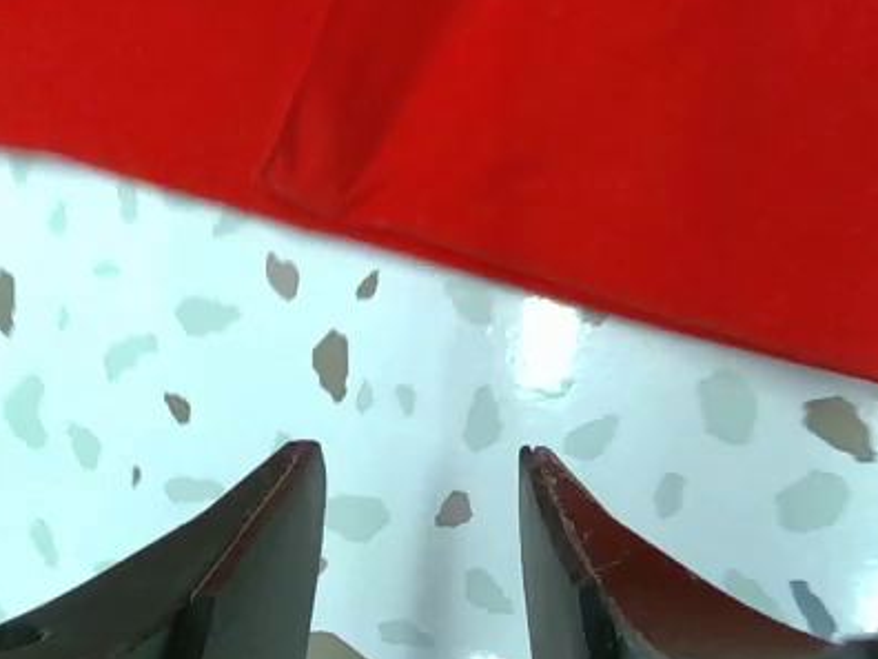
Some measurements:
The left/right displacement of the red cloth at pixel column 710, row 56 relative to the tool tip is 2.9 in right.
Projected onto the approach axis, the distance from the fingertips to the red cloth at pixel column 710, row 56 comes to 4.7 in.
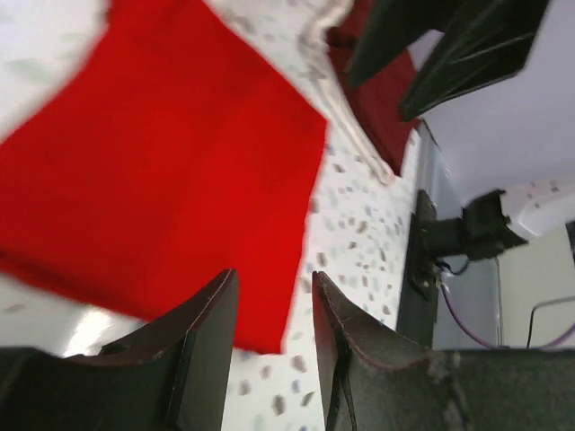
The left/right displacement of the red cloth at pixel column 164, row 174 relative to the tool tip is 3.1 in left.
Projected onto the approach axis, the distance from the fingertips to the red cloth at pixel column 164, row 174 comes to 3.9 in.
